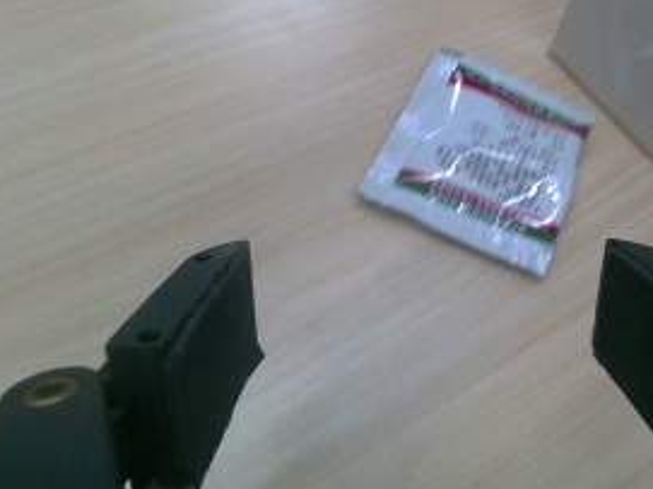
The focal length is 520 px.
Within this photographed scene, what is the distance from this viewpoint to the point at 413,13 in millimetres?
235

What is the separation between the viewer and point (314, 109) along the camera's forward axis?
8.19 inches

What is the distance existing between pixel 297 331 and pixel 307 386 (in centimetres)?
1.8

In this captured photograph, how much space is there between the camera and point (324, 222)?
0.604ft

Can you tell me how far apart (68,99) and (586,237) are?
201 mm

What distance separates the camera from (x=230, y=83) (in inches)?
8.46

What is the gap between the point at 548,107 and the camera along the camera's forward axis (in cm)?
20.1

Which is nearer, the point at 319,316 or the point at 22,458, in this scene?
the point at 22,458

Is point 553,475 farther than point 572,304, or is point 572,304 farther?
point 572,304

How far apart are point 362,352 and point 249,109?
10.6 centimetres

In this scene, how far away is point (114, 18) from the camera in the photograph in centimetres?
23.1

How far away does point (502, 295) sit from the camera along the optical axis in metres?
0.17

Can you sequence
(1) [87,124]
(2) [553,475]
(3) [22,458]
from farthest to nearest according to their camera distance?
1. (1) [87,124]
2. (2) [553,475]
3. (3) [22,458]

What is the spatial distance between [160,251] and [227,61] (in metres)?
0.09

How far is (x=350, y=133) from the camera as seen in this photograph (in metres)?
0.20

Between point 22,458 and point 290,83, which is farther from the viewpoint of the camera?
point 290,83

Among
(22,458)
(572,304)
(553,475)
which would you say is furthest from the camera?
(572,304)

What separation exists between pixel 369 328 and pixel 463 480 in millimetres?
52

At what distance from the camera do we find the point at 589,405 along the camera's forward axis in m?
0.15

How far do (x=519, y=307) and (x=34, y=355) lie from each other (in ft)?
0.50

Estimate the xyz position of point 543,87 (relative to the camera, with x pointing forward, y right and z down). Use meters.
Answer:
(0.211, 0.091, -0.066)

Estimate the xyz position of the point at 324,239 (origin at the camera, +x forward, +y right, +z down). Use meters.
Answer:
(0.181, 0.000, -0.002)

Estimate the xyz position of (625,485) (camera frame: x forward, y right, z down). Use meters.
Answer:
(0.142, 0.086, 0.069)
